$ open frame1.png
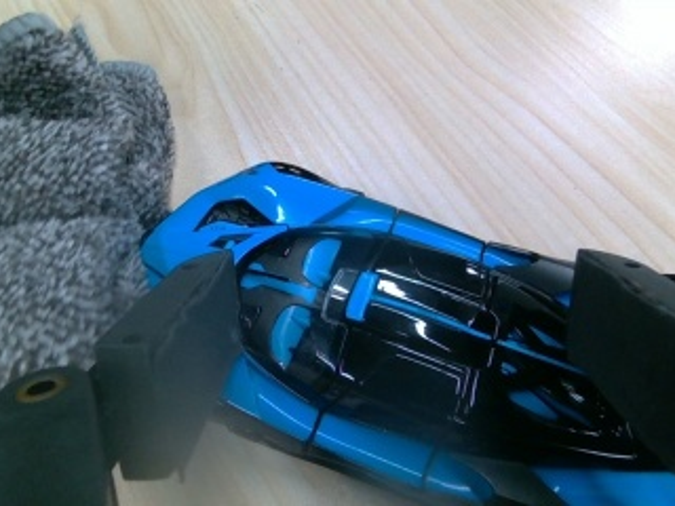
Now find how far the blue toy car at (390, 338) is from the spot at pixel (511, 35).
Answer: Around 16.2 cm
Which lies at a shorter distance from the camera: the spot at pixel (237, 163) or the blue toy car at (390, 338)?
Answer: The blue toy car at (390, 338)
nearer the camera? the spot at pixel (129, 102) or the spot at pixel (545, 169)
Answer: The spot at pixel (129, 102)
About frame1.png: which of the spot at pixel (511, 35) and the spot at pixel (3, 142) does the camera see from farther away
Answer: The spot at pixel (511, 35)
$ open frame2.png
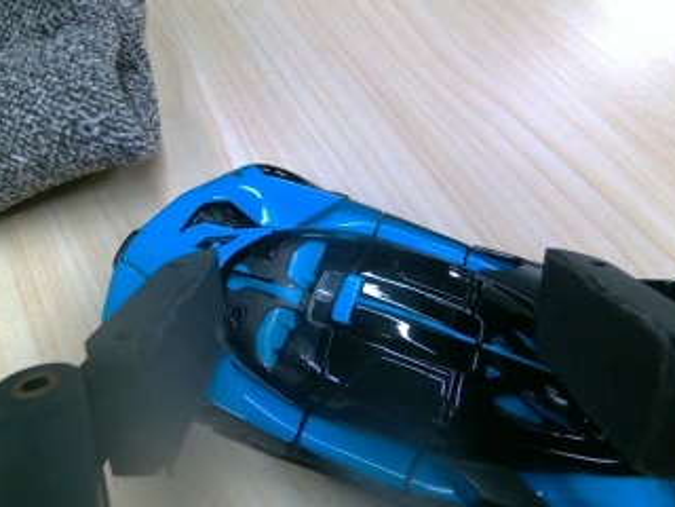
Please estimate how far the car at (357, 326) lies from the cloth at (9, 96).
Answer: Around 12.1 cm
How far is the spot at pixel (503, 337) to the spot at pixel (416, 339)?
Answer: Around 1.9 cm
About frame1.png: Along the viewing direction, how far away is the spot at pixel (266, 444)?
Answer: Around 10.2 cm
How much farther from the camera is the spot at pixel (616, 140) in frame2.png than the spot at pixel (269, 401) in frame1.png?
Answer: 7.7 cm
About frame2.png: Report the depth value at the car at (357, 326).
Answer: Around 10.2 cm
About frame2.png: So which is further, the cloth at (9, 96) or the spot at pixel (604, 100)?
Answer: The spot at pixel (604, 100)
